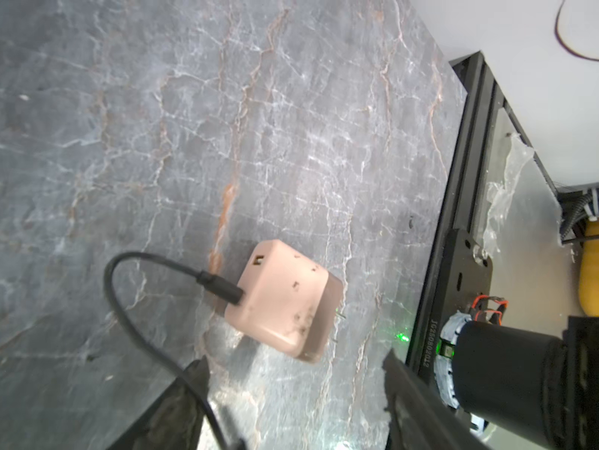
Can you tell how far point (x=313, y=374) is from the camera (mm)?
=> 147mm.
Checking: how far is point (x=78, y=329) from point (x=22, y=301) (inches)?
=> 0.8in.
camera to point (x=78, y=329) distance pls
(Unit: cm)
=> 9.3cm.
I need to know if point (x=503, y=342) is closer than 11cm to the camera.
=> Nope.
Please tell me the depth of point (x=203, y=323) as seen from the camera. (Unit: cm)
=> 11.6cm.
